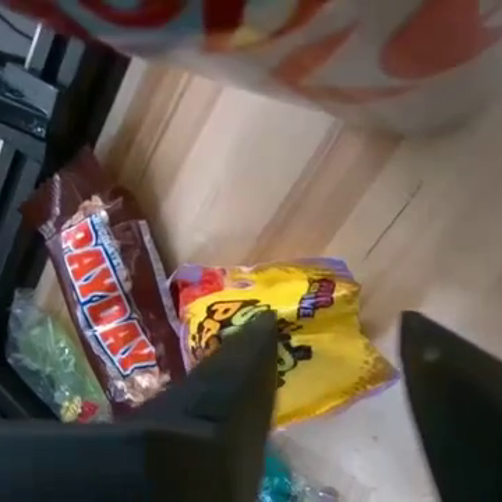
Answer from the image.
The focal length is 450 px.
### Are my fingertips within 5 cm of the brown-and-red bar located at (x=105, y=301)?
no

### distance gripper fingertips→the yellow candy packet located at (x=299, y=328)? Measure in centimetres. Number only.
1.2

